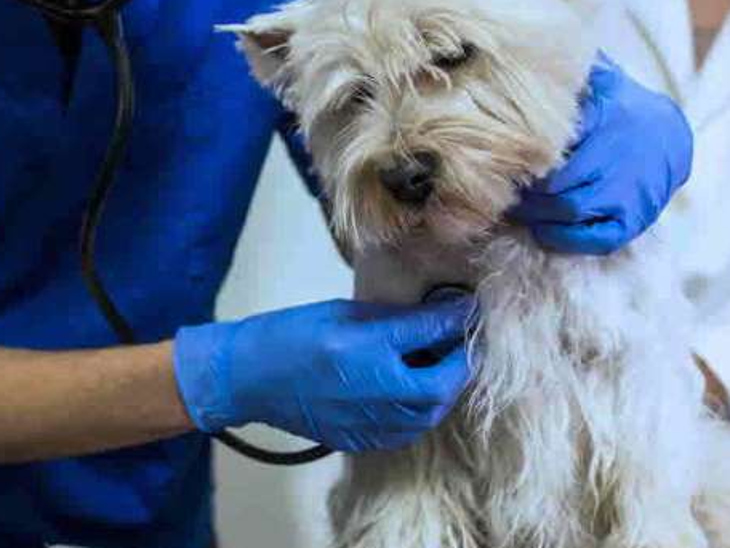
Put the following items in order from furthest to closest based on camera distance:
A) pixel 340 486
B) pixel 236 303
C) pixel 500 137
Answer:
1. pixel 236 303
2. pixel 340 486
3. pixel 500 137

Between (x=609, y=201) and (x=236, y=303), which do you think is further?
(x=236, y=303)

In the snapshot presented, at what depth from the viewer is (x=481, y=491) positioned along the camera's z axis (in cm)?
124

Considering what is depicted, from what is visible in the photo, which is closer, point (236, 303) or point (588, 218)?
point (588, 218)

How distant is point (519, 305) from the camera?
3.78ft

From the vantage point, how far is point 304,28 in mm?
1165

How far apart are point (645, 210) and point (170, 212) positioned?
467 millimetres

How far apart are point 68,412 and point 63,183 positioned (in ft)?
0.80

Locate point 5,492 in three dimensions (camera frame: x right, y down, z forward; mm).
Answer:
(-337, 205, 1394)

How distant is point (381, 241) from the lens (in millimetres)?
1124

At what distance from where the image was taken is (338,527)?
130 cm

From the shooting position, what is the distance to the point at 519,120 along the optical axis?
1.10 m

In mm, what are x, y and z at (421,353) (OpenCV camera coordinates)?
(44, 62, 1168)

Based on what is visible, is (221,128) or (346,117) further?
(221,128)

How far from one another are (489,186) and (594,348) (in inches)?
6.7

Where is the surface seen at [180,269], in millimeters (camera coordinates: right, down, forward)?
(-176, -4, 1410)

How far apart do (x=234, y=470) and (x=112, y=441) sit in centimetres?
69

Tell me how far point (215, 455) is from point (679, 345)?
0.85 m

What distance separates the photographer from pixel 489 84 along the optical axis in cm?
112

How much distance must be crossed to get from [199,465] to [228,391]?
37 centimetres

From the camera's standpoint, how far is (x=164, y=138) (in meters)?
1.39

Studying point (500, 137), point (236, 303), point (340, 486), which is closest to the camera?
point (500, 137)

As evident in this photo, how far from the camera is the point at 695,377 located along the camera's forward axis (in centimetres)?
125
